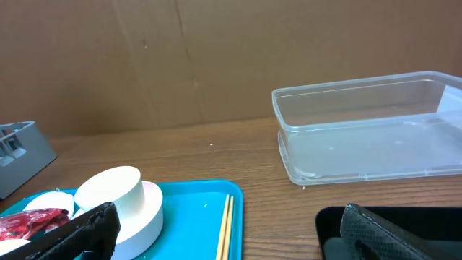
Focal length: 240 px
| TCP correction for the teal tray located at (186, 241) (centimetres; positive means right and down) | -5.6, 18.9 |
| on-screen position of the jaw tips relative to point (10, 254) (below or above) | above |
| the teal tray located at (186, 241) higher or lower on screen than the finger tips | lower |
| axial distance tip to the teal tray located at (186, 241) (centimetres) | 14.4 |
